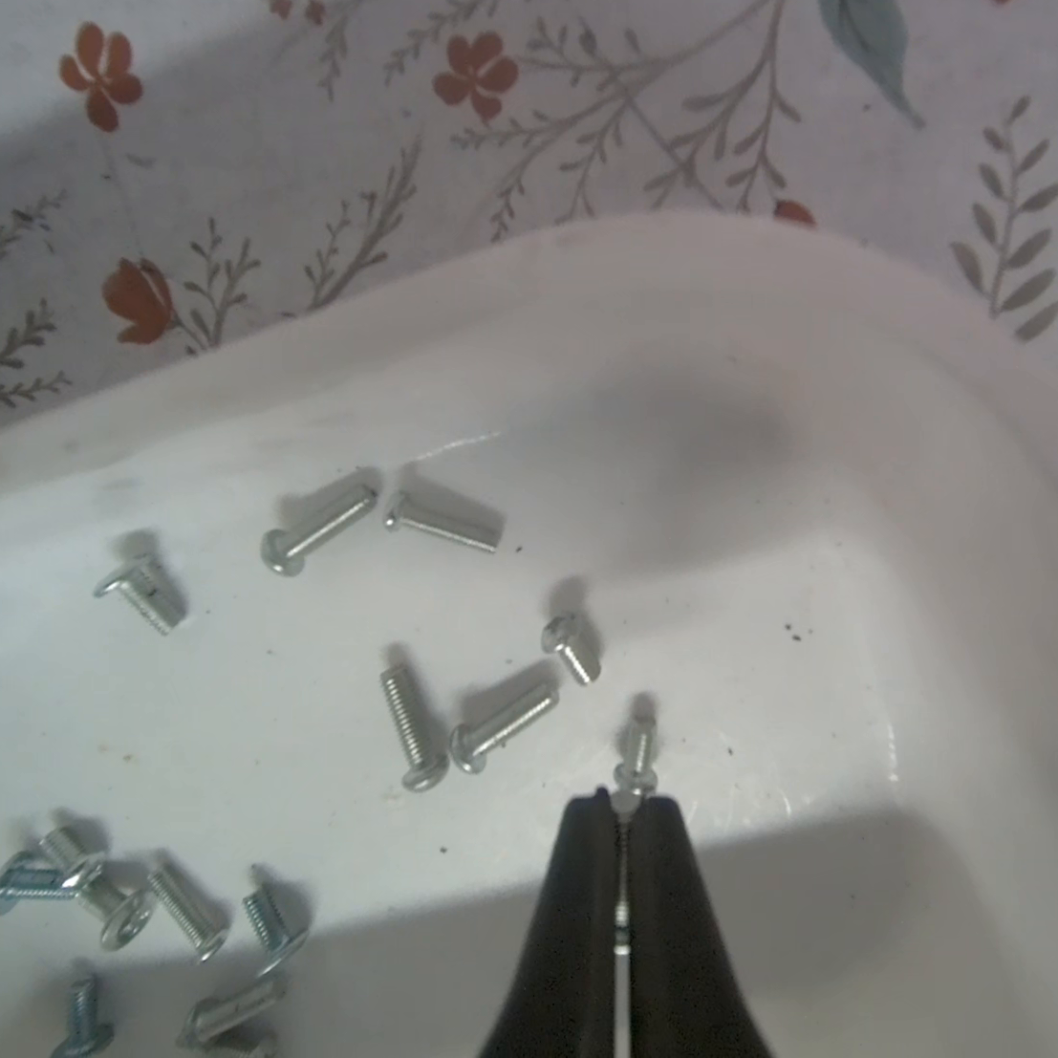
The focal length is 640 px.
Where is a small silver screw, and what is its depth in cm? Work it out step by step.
Position in the image: (472, 741)
Edges: (454, 761), (544, 681)
Size in pixels = √((544 − 454)² + (761 − 681)²) = 120 px
Physical size ≈ 2.6 cm
Distance from the camera = focal length × physical size / size in pixels = 640 × 2.6 / 120 = 13.9 cm
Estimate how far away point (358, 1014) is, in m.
0.152
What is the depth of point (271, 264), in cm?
12.7
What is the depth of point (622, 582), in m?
0.127
